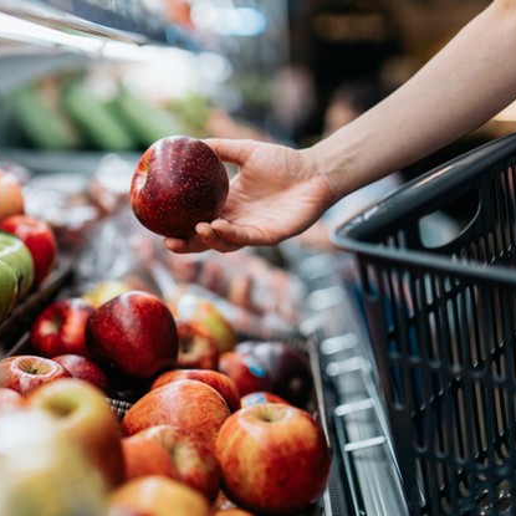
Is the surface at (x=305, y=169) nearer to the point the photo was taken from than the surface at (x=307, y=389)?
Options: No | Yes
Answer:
Yes
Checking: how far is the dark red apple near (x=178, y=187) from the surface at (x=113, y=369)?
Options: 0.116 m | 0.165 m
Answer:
0.165 m
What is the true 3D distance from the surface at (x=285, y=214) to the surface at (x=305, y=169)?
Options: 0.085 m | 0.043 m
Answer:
0.043 m
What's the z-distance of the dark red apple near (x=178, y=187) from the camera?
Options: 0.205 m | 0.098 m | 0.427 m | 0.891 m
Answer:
0.891 m
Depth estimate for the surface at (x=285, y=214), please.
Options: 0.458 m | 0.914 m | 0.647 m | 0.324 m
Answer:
0.914 m
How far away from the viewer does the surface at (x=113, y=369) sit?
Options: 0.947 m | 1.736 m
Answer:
0.947 m
